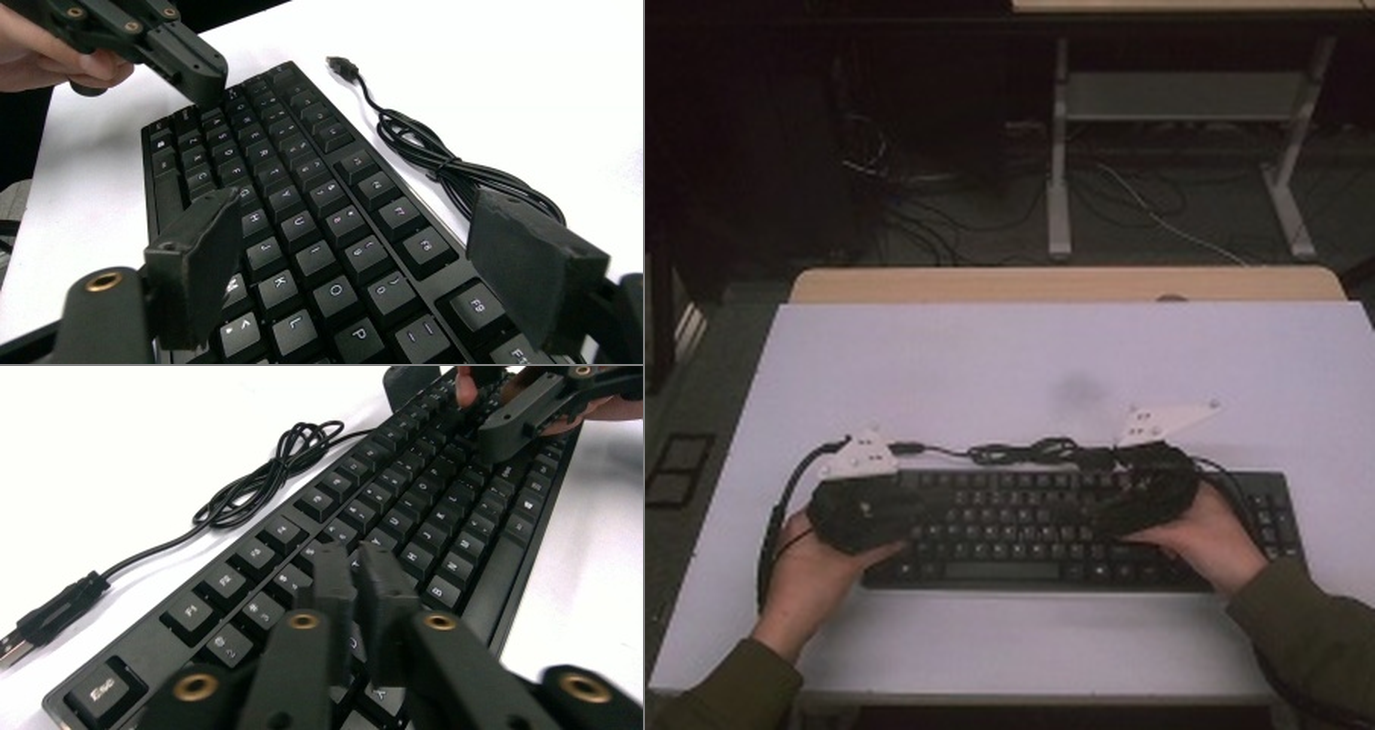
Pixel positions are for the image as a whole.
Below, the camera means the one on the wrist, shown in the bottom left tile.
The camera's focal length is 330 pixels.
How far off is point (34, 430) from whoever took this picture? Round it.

around 0.21 m

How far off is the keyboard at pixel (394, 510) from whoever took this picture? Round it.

around 0.18 m

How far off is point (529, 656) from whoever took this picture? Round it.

around 0.16 m

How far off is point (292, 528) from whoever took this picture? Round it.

around 0.16 m

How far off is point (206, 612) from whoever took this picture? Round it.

around 0.13 m

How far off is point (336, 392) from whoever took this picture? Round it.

around 0.30 m

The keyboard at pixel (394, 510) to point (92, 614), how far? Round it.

around 0.16 m

